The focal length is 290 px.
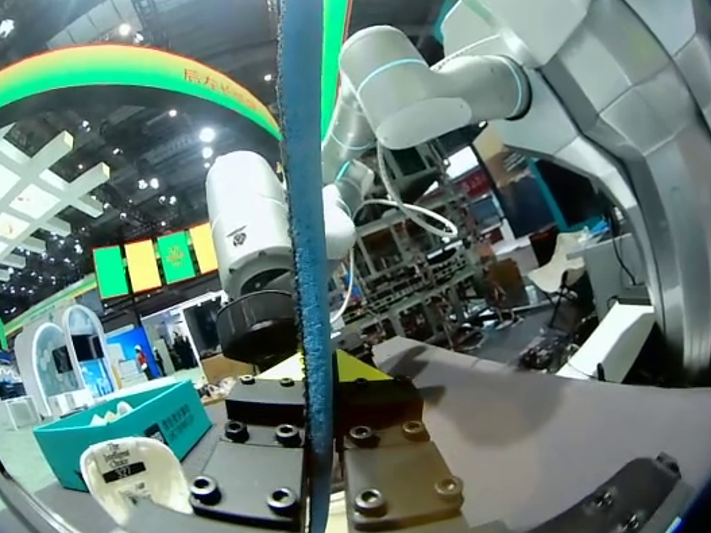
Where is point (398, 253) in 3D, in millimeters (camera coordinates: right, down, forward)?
(387, -119, 2549)

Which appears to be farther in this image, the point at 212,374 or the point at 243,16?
the point at 243,16

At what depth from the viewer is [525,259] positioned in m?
4.061

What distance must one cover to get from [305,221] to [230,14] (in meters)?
5.276

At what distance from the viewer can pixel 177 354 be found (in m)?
5.561

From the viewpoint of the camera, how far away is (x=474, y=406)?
1.083ft

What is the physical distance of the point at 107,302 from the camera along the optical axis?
17.004ft

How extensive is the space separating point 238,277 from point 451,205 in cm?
273.4

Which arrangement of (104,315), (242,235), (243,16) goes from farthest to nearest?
(104,315) → (243,16) → (242,235)

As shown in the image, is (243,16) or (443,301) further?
(243,16)

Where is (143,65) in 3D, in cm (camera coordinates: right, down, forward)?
(-287.4, -272.1, 234.6)

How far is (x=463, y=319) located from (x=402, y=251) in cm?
92.6

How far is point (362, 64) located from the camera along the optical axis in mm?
325

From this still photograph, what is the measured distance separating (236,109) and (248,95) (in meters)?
0.482

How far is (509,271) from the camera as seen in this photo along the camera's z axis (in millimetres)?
2967

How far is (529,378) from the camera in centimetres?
31.7

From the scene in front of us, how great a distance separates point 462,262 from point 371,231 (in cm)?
97.3

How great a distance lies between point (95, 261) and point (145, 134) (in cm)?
354.6

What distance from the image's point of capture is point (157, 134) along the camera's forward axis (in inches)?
163.97

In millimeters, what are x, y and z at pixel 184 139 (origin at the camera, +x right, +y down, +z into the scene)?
(-3476, -2553, 4645)

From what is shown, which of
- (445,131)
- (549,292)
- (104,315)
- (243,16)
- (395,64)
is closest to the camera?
(395,64)

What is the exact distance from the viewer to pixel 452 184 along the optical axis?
2.711 m

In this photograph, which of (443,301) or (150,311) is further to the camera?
(150,311)
